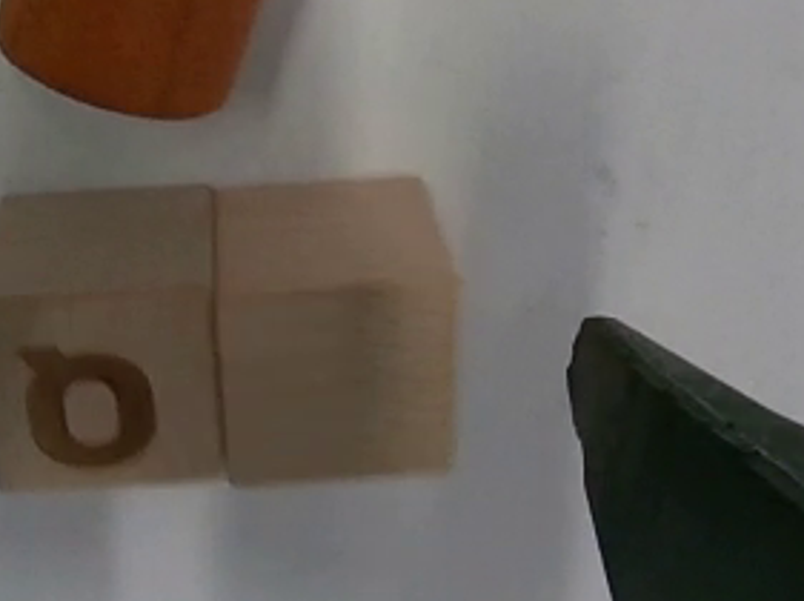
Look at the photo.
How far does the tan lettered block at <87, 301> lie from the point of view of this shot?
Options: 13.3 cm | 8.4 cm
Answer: 13.3 cm
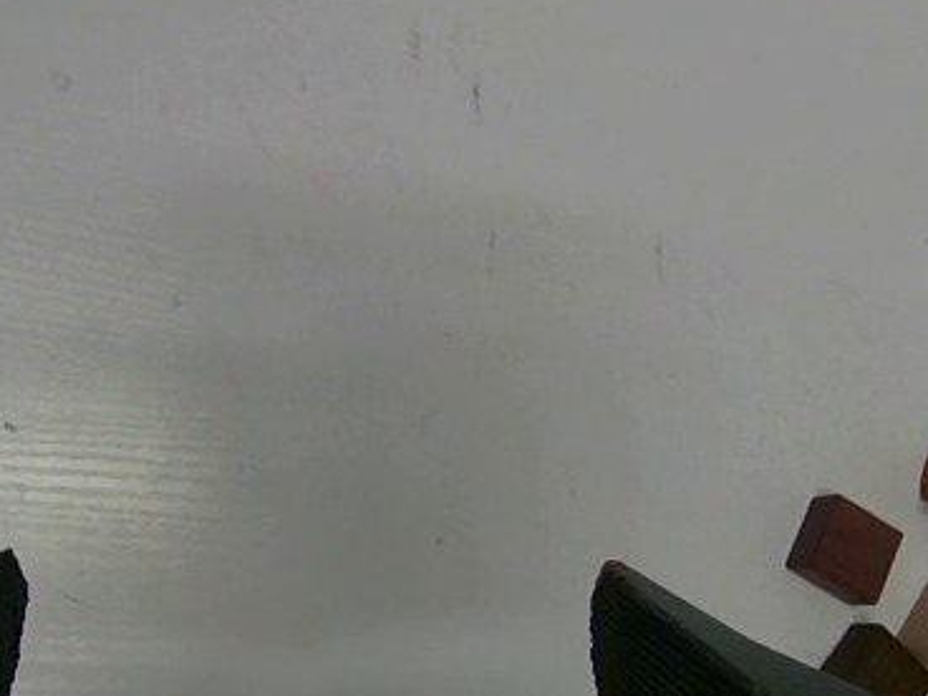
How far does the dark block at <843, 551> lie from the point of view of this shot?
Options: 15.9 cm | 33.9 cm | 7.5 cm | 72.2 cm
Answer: 33.9 cm
